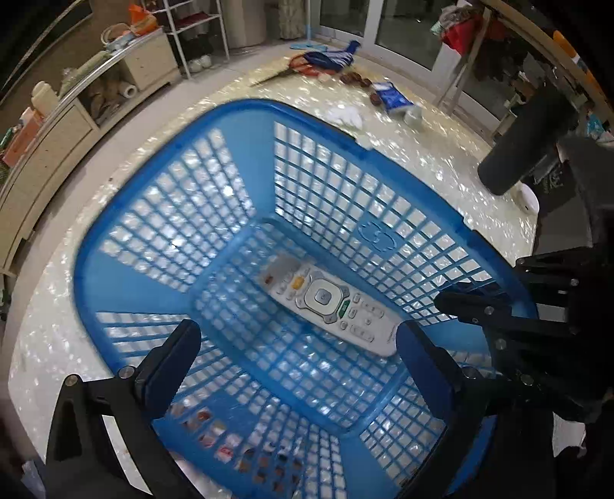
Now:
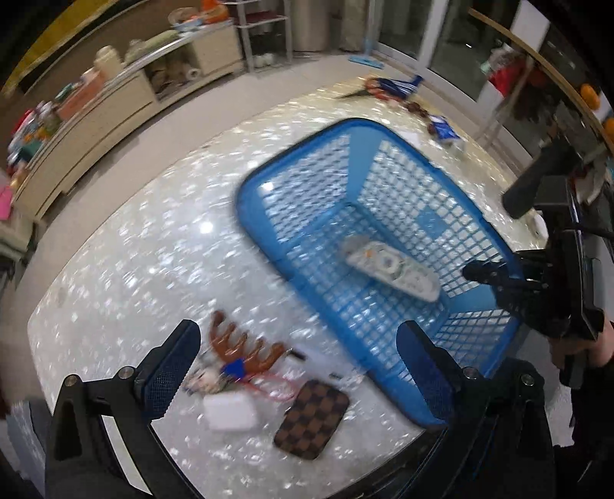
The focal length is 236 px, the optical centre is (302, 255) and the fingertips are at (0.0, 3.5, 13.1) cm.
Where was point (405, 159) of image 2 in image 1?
[317, 147]
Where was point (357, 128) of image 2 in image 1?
[232, 115]
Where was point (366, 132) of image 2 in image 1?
[249, 118]
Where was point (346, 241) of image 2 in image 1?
[267, 269]
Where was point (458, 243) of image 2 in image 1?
[424, 263]
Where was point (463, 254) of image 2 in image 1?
[434, 277]
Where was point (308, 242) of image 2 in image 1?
[217, 282]
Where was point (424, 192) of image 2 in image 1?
[357, 192]
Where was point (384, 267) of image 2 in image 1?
[320, 304]
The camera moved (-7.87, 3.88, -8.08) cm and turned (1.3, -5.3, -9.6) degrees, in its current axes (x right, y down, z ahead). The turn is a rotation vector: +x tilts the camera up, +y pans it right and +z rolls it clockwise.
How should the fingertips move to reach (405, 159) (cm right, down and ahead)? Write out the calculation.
Match in image 1: (317, 147)
Lens distortion: too large to triangulate
Depth by eye ≈ 22.5 cm
Right of the camera ≈ 11.2 cm
Down from the camera ≈ -10.4 cm
From the fingertips = (right, down, depth) - fingertips = (11.2, -10.4, 22.5) - (0.0, 3.5, 13.1) = (11.2, -13.9, 9.4) cm
Would closing now pinch that exact spot? no
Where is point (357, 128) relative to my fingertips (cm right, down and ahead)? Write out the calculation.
Match in image 1: (232, 115)
Lens distortion: too large to triangulate
Depth by eye ≈ 22.0 cm
Right of the camera ≈ 5.8 cm
Down from the camera ≈ -13.5 cm
From the fingertips = (right, down, depth) - fingertips = (5.8, -13.5, 22.0) - (0.0, 3.5, 13.1) = (5.8, -17.0, 8.9) cm
Would closing now pinch that exact spot? no
